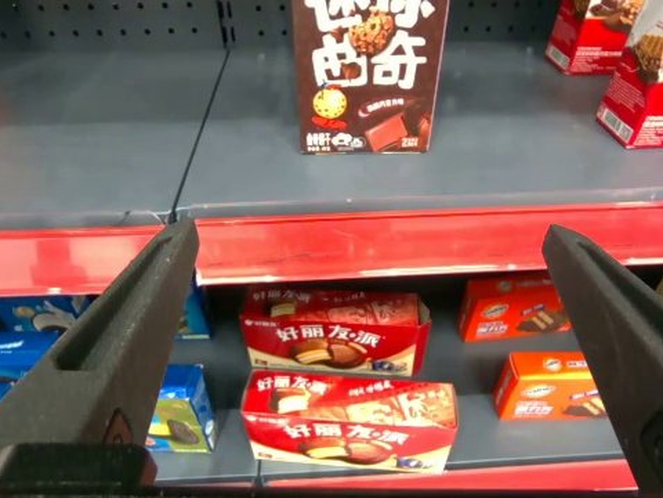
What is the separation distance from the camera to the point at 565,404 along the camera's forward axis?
0.585m

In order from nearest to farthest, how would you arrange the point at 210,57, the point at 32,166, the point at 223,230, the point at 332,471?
the point at 223,230
the point at 32,166
the point at 210,57
the point at 332,471

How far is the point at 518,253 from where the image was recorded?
0.286 metres

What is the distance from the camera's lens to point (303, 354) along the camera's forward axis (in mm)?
646

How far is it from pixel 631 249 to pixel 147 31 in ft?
1.660

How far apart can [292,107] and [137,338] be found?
332mm

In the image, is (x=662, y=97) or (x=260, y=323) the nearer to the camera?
(x=662, y=97)

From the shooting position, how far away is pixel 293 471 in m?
0.574

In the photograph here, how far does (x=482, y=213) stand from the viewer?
27.7 cm

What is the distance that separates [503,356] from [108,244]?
591 mm

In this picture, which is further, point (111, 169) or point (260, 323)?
point (260, 323)

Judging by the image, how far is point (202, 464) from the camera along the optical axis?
1.918 ft

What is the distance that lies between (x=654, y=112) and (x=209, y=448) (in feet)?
1.937

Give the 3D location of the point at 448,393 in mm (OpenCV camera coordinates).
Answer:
(134, 166, 517)

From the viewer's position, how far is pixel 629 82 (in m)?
0.314

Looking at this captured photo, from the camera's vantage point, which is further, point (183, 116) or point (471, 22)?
point (471, 22)

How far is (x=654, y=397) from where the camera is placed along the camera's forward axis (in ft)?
0.260

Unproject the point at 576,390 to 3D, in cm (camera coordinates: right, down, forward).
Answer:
(31.0, 17.9, 56.3)

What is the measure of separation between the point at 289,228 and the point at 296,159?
67 mm

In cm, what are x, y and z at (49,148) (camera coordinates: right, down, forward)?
(-21.2, -7.5, 34.2)

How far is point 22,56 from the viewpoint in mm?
494

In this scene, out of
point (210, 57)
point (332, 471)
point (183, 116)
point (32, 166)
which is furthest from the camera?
point (332, 471)

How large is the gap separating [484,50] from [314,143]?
28.2 centimetres
